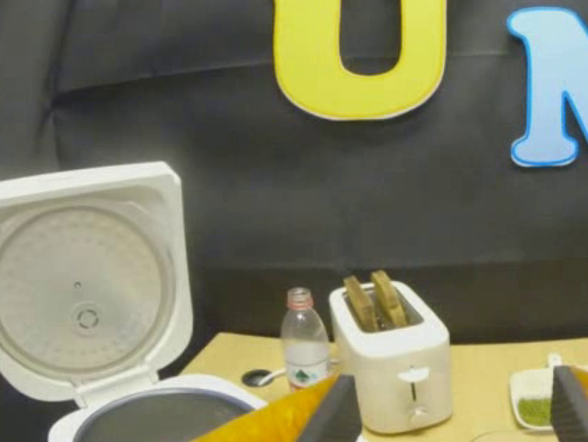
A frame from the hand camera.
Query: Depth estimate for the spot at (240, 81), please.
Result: About 77.9 cm
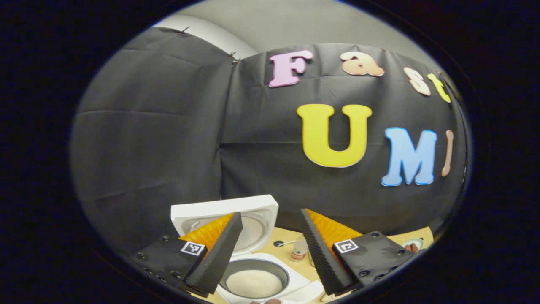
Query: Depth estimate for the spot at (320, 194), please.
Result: About 61.1 cm
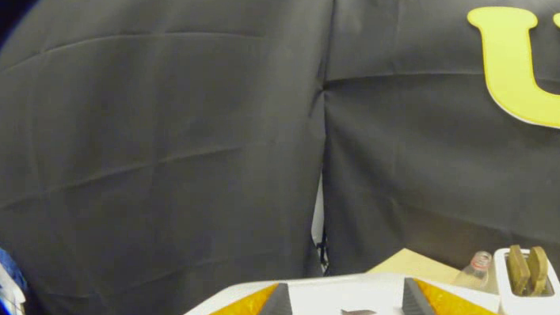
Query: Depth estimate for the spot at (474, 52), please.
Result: About 33.9 cm
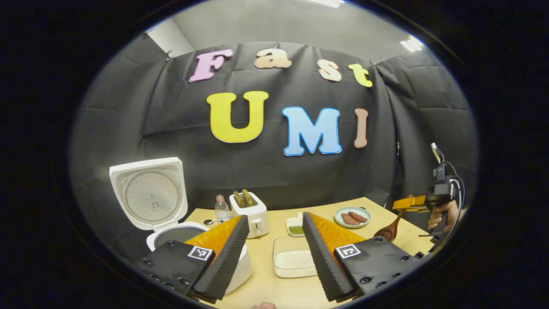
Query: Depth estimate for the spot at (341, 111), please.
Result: About 77.7 cm
